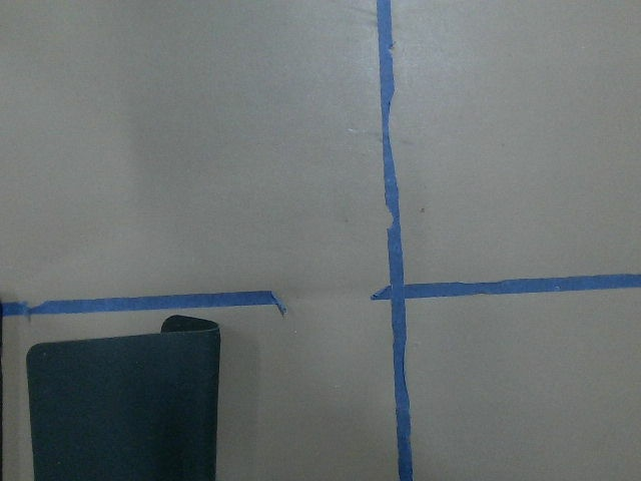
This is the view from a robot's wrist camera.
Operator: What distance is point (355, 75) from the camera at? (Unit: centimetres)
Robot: 33.8cm
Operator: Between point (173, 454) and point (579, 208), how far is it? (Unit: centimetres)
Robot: 33.1cm
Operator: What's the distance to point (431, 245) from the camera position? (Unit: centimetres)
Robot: 33.1cm
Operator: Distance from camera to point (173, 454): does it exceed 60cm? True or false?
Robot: False
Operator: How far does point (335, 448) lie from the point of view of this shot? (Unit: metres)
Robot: 0.327m
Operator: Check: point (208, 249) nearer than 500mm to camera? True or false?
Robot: True
